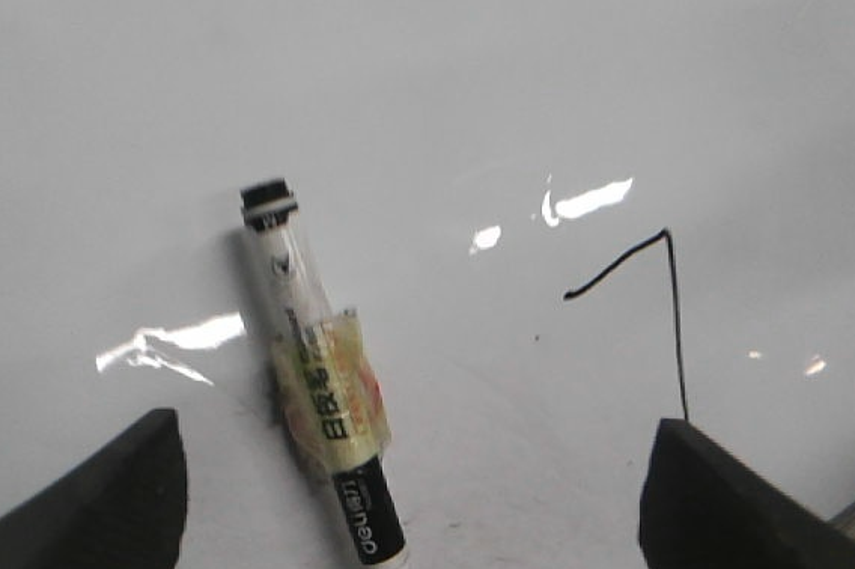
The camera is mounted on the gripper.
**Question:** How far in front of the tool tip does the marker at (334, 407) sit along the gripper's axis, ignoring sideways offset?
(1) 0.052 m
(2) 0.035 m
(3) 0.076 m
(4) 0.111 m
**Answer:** (3) 0.076 m

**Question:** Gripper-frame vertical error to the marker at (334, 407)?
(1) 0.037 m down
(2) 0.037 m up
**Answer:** (1) 0.037 m down

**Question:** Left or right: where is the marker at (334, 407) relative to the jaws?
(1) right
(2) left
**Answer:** (2) left

